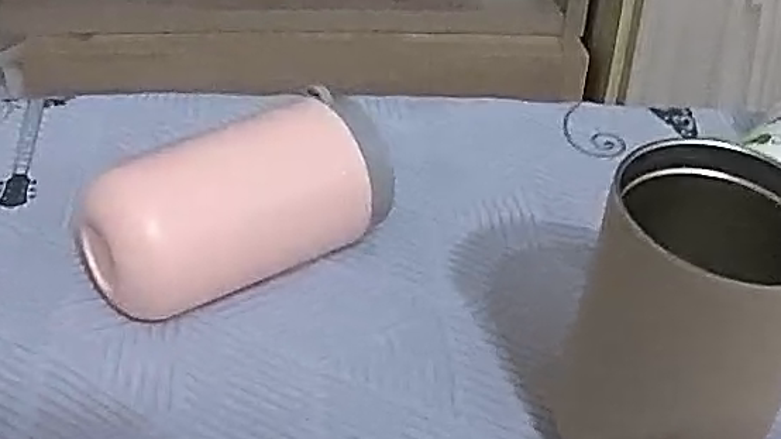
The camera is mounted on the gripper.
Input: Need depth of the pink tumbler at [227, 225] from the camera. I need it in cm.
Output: It's roughly 39.5 centimetres from the lens.
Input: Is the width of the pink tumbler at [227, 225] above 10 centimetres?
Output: no
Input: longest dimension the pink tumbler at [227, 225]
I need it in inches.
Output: 5.0 inches.
